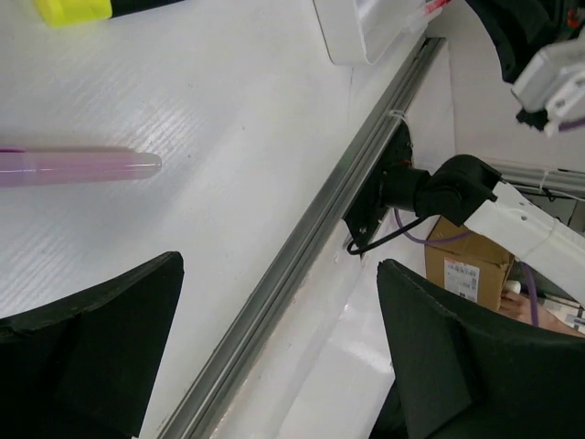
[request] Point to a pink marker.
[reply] <78, 167>
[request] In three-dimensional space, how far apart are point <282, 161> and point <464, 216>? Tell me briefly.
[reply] Somewhere around 0.25 m.
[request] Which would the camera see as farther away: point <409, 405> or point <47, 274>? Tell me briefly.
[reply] Point <47, 274> lies farther out.
